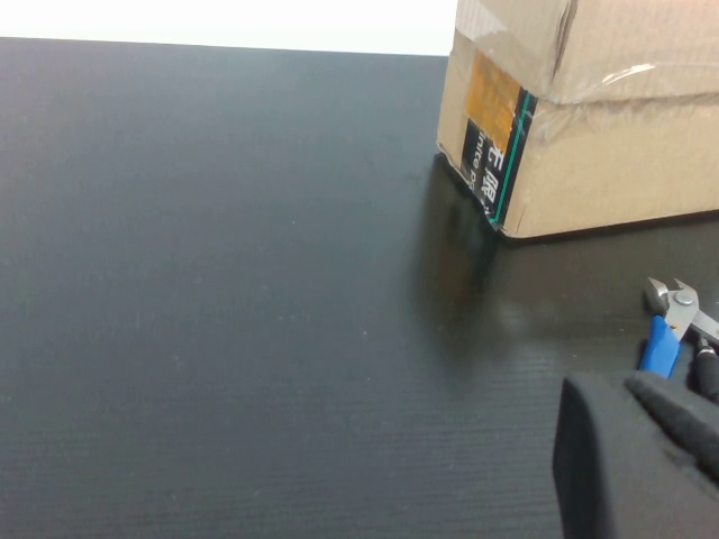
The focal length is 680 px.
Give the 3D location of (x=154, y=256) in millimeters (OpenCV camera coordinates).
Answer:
(-107, -12, 363)

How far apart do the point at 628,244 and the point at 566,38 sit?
14.1cm

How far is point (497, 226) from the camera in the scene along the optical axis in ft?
1.269

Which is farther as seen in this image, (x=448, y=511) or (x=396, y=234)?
(x=396, y=234)

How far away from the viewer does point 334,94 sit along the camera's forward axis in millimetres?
520

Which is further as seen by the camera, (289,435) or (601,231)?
(601,231)

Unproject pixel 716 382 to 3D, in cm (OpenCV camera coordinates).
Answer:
(16.0, 4.6, 30.3)

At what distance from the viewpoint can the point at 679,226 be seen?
400 mm

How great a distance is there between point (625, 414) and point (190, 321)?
10.29 inches

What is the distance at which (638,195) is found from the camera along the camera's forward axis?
0.384 metres

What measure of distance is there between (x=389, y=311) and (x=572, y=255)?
4.48 inches

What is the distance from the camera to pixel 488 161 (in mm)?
383

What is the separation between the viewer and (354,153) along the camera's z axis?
455 mm

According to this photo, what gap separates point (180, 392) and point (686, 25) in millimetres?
277

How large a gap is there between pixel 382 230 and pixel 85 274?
0.161 m

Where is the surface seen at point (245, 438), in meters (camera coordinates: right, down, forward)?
(-0.045, 0.066, 0.278)

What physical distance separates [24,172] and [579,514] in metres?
0.412

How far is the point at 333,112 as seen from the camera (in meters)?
0.499

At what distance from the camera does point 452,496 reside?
26.2 centimetres

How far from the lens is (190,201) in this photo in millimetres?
403
